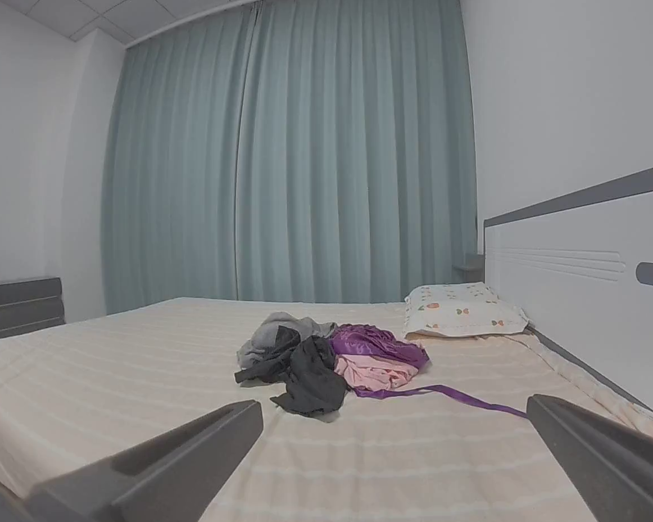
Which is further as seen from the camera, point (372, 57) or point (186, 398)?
point (372, 57)

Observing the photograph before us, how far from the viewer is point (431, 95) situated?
1.753m

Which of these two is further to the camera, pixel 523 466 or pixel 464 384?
pixel 464 384

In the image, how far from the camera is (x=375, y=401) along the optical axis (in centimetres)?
56.8

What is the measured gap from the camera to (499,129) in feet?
3.830

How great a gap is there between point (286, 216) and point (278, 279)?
44.6 cm

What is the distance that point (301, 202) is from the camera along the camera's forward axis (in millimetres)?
2026

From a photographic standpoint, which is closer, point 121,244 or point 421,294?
point 421,294

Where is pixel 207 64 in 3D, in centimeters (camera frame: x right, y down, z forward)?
(-109.9, -166.0, 220.4)

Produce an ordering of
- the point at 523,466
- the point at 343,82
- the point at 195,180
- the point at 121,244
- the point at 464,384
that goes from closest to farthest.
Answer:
1. the point at 523,466
2. the point at 464,384
3. the point at 343,82
4. the point at 195,180
5. the point at 121,244

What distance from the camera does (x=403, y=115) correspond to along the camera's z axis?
5.961ft

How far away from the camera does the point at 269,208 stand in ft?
6.857

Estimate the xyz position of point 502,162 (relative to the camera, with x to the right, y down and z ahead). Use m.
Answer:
(0.816, -0.474, 1.168)

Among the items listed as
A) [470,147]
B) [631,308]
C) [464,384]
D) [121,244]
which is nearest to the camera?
[631,308]

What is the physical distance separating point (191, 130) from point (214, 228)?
0.865m

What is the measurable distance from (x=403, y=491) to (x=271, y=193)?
1.997 m

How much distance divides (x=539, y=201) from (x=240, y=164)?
1.967 meters

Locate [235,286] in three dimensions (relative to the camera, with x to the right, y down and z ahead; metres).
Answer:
(-0.682, 0.191, 2.185)

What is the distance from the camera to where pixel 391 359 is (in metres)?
0.656

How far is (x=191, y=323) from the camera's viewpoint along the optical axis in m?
1.270

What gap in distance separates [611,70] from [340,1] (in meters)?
2.338

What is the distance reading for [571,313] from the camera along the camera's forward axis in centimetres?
57.5

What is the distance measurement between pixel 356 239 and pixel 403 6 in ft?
6.137
